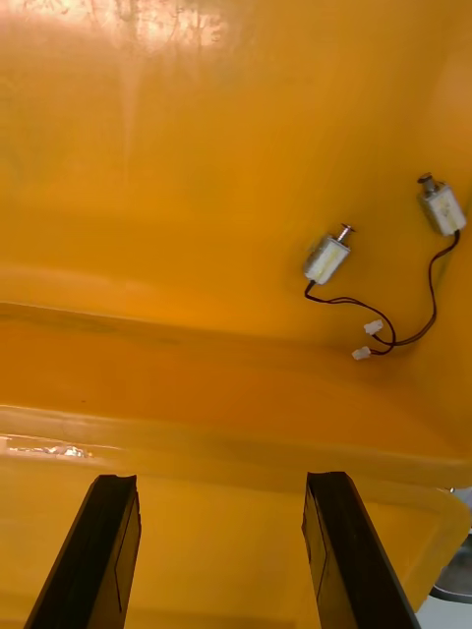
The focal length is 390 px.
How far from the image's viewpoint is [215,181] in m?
0.17

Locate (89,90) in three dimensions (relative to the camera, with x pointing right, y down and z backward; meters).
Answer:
(-0.055, -0.087, -0.155)

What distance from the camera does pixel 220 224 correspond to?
0.18 meters

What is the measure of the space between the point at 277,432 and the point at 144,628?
0.30 meters

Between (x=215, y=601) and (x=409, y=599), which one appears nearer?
(x=409, y=599)

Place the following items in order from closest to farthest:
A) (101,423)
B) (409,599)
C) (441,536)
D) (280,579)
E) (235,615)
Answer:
(101,423)
(441,536)
(409,599)
(280,579)
(235,615)

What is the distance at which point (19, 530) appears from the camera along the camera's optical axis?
27.5 centimetres

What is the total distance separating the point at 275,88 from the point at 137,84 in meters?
0.06

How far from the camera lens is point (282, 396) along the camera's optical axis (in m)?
0.17

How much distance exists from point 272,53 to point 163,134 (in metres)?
0.05

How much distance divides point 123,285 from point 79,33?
105 millimetres

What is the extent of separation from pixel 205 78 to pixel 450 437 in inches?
6.89

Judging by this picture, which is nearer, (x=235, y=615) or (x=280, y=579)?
(x=280, y=579)

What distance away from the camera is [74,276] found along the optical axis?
19.0cm

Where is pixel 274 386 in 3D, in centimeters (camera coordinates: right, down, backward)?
(2.2, 3.7, -17.4)

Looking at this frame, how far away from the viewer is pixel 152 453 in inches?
5.94

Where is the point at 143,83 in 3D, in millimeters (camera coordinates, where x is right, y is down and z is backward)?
(-33, -89, -153)

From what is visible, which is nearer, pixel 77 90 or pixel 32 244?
pixel 77 90

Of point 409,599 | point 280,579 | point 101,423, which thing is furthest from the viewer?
point 280,579

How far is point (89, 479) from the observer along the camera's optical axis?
0.25m

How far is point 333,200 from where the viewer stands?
0.17m

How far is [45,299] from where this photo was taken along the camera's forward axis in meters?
0.20

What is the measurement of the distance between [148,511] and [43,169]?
22.4cm
